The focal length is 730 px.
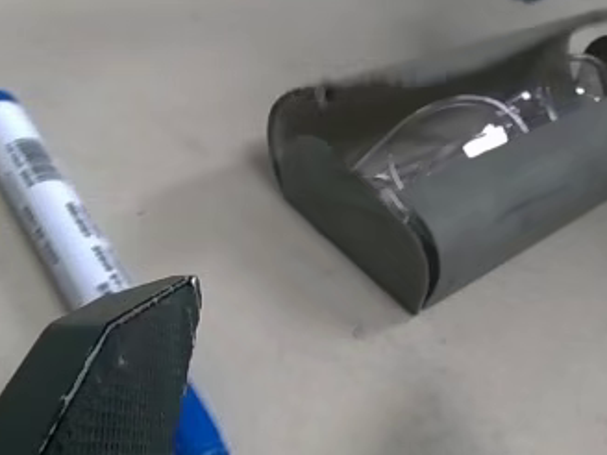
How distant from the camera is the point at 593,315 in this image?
0.155m

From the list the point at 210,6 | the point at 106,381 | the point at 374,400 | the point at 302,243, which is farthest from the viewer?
the point at 210,6

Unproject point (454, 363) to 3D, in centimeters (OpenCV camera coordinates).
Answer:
(2.9, 2.6, 13.9)

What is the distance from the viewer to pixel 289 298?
0.484 ft

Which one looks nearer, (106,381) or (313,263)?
(106,381)

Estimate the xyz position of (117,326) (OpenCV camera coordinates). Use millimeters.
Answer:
(-19, 10, 77)

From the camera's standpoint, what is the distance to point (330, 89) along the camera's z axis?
173 millimetres

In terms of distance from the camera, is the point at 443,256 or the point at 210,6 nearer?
the point at 443,256

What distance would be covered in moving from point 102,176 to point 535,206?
0.097 m

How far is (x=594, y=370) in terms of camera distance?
0.467ft

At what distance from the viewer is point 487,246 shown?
0.152 metres

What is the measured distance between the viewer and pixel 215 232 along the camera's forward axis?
0.525ft

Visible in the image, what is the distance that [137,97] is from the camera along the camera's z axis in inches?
7.65

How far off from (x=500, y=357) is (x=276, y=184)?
6.7 cm

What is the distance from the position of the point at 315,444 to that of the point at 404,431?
16mm

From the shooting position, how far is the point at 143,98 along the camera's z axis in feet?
0.637

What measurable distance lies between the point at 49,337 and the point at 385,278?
87mm
